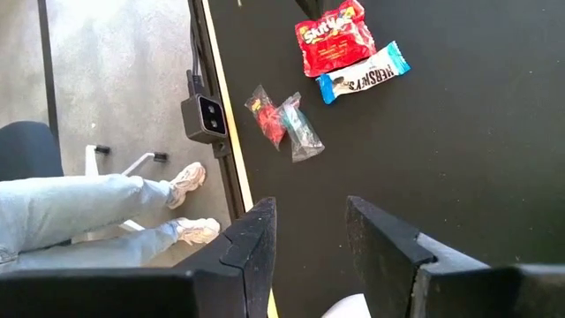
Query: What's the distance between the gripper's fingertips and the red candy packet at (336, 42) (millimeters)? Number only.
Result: 255
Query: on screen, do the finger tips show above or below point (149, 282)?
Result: above
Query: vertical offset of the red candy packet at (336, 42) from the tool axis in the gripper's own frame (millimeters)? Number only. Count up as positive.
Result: 66
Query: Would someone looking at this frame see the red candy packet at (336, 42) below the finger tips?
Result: no
